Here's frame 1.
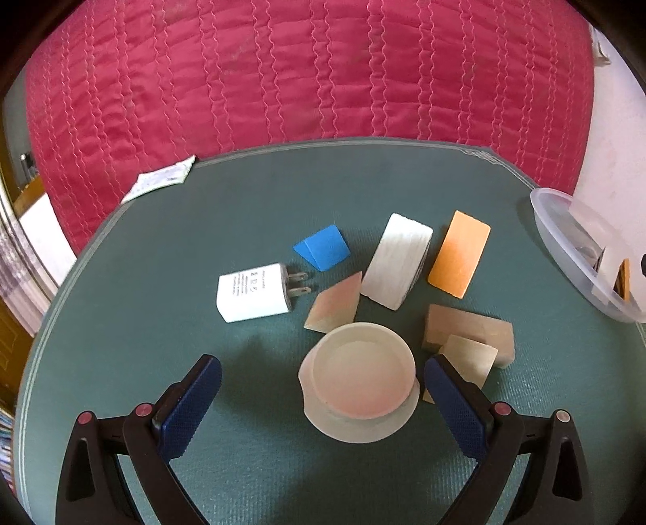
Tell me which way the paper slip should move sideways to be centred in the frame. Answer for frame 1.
right
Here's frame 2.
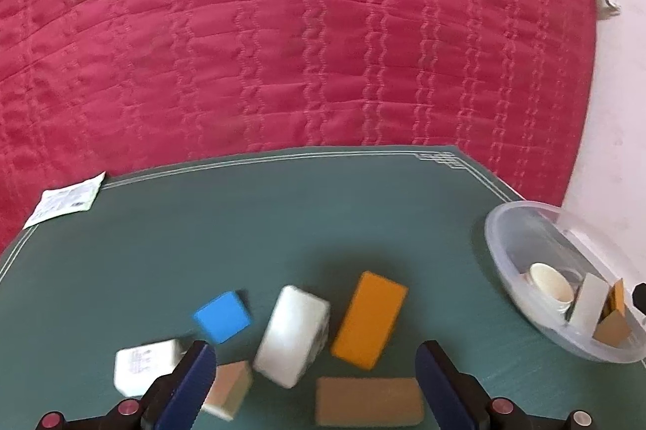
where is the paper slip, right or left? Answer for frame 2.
left
